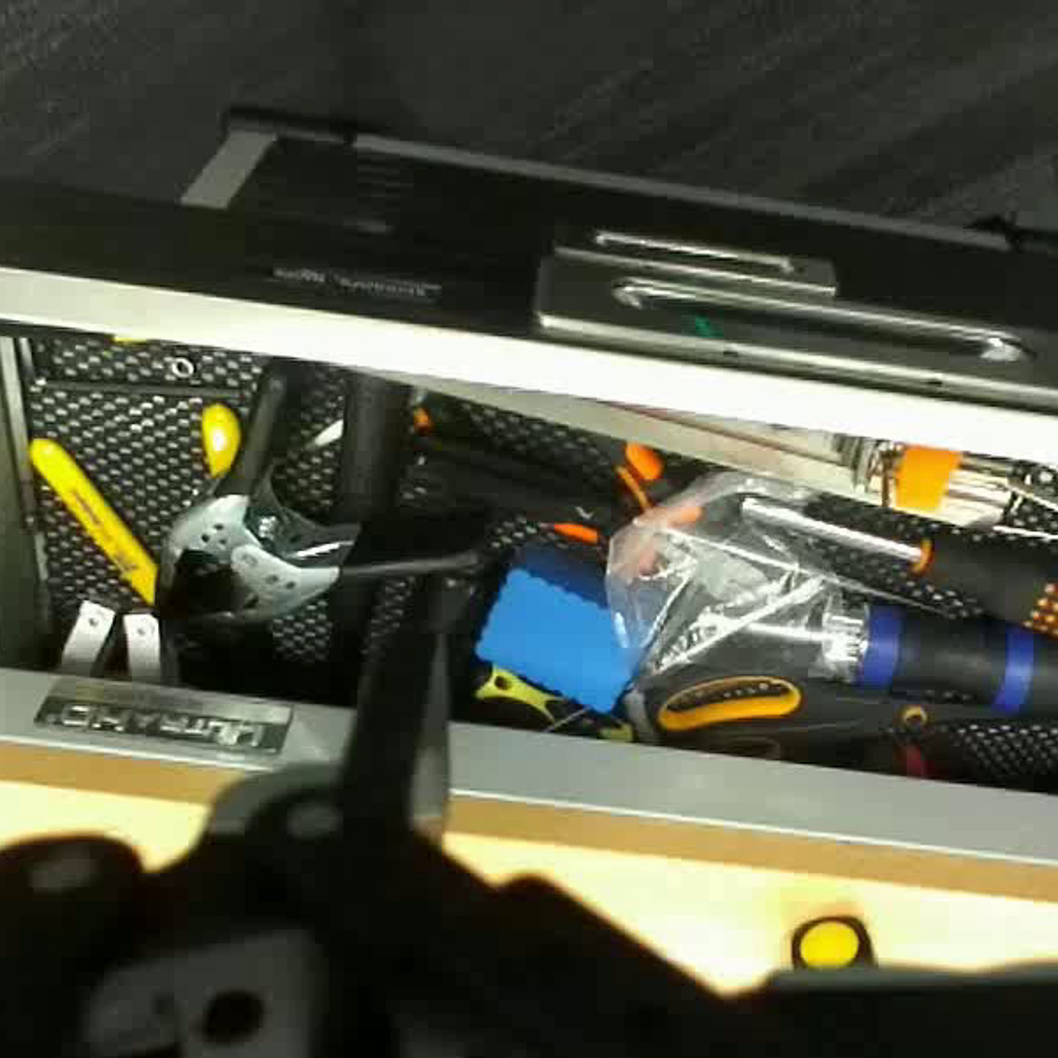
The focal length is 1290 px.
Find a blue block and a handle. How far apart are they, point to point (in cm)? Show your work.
Blue block: pixel (555, 629), depth ~ 55.1 cm
Handle: pixel (822, 333), depth ~ 46.7 cm
Difference across the image ~ 14.6 cm
Depth difference = 55.1 - 46.7 = 8.4 cm
Straight-line distance = sqrt(difference across the image**2 + depth difference**2) = sqrt(14.6**2 + 8.4**2) = 16.8 cm
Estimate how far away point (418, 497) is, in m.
0.546
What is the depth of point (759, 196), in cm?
131.4
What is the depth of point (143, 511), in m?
0.539
